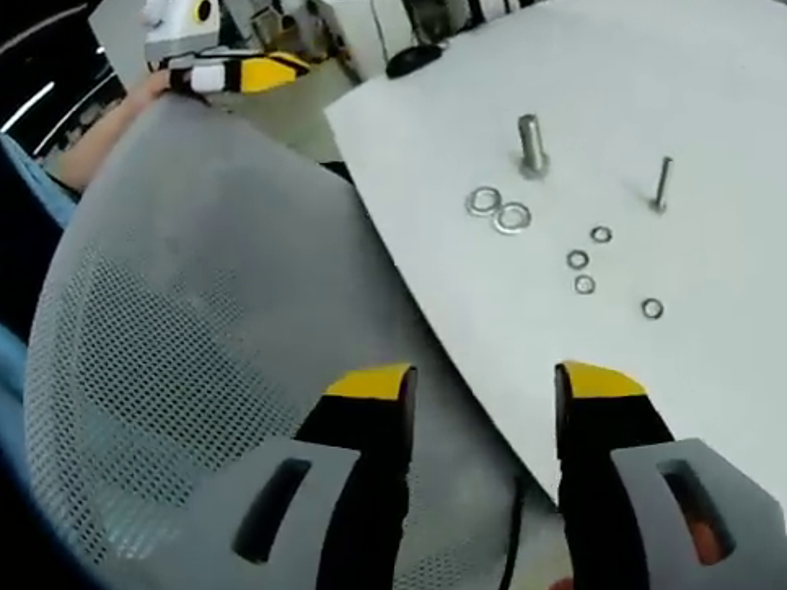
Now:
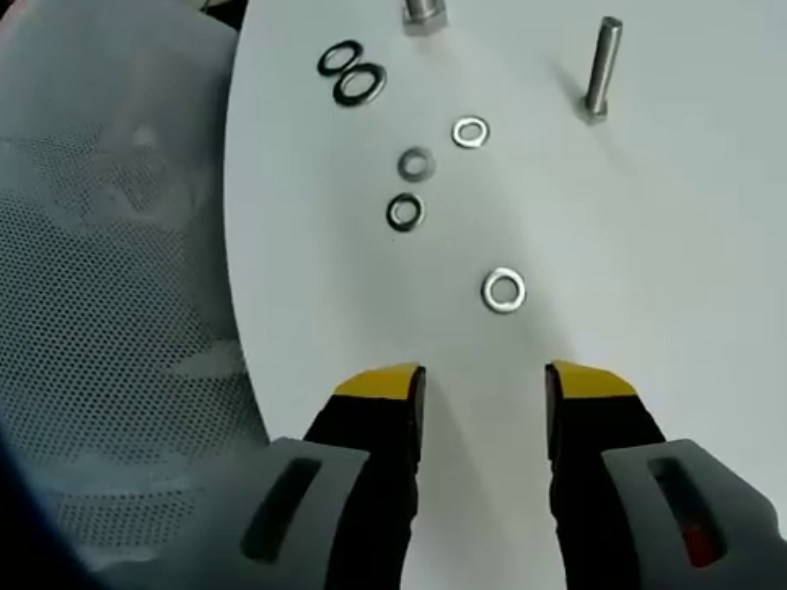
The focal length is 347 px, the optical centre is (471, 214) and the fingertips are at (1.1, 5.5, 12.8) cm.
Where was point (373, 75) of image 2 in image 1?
[520, 210]
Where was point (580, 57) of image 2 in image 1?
[642, 174]
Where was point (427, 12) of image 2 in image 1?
[540, 164]
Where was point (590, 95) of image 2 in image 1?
[659, 198]
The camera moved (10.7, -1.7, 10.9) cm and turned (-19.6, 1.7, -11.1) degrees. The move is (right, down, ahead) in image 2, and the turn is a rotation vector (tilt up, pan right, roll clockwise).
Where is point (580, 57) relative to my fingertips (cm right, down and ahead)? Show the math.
Same point in image 1: (642, 174)
Lens distortion: too large to triangulate
Depth by eye ≈ 18.1 cm
Right of the camera ≈ 6.4 cm
Down from the camera ≈ -9.1 cm
From the fingertips = (right, down, depth) - fingertips = (6.4, -9.1, 18.1) - (1.1, 5.5, 12.8) = (5.3, -14.6, 5.3) cm
Between the fingers? no
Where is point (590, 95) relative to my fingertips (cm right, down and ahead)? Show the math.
Same point in image 1: (659, 198)
Lens distortion: too large to triangulate
Depth by eye ≈ 15.3 cm
Right of the camera ≈ 5.7 cm
Down from the camera ≈ -5.7 cm
From the fingertips = (right, down, depth) - fingertips = (5.7, -5.7, 15.3) - (1.1, 5.5, 12.8) = (4.6, -11.2, 2.5) cm
Between the fingers? no
